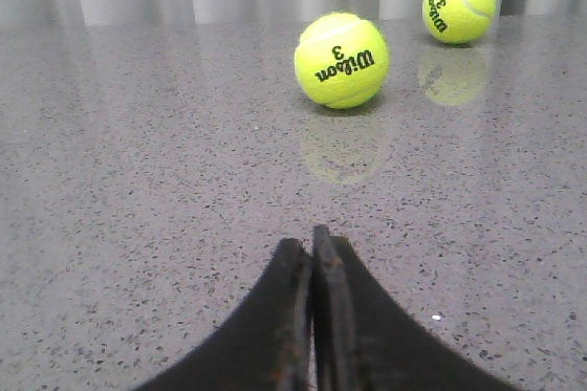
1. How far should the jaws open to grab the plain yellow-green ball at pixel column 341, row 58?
6.5cm.
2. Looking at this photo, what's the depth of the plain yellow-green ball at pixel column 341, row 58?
34.2cm.
